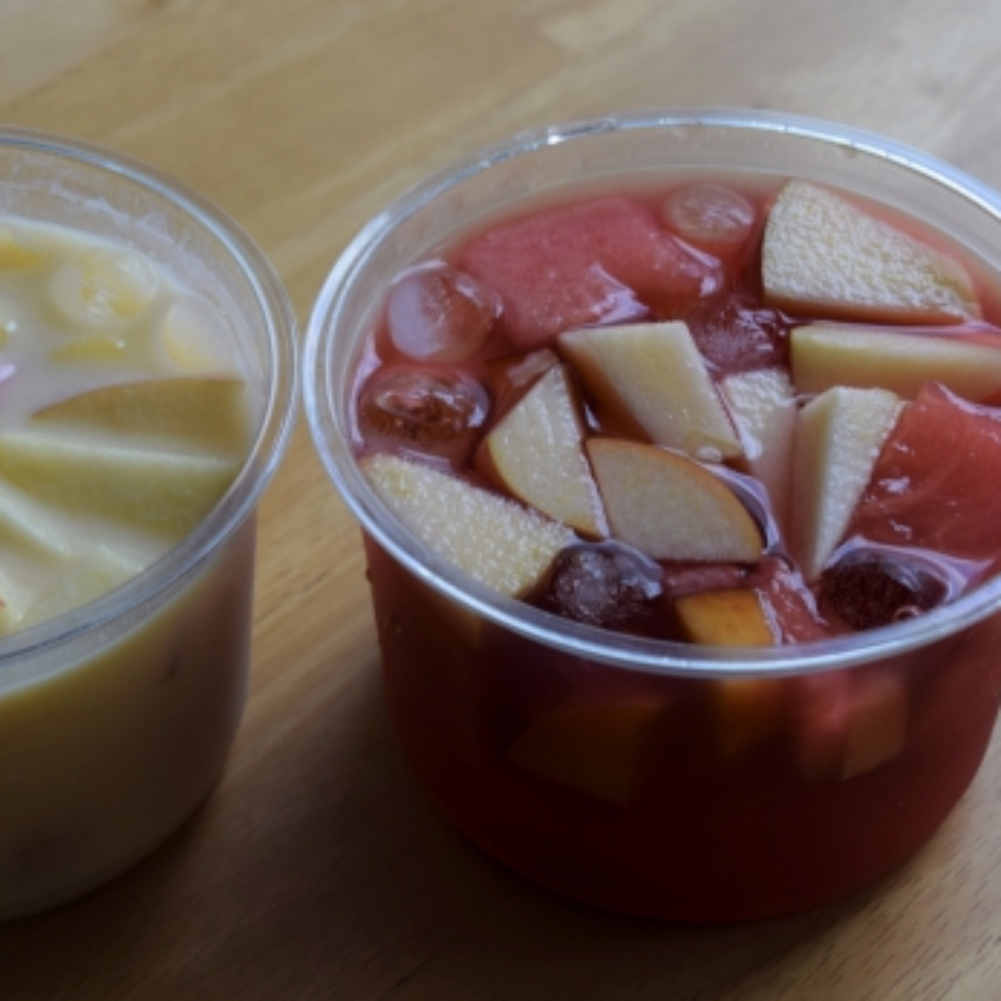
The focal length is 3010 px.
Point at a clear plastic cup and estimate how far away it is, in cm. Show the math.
Pixel: (679, 711)
Edge pixels: (667, 918), (760, 116)
Apparent span = √((760 - 667)² + (918 - 116)²) = 807 px
True span ≈ 11.2 cm
Distance from the camera = focal length · true span / apparent span = 3010 · 11.2 / 807 = 41.8 cm
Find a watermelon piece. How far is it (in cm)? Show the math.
Pixel: (587, 269)
Edge pixels: (457, 266), (719, 266)
Apparent span = 719 - 457 = 262 px
True span ≈ 3.9 cm
Distance from the camera = focal length · true span / apparent span = 3010 · 3.9 / 262 = 44.8 cm
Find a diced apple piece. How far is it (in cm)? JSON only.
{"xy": [113, 480], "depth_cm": 43.1}
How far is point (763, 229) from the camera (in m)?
0.452
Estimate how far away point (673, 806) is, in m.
0.410
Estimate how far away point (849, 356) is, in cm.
42.9
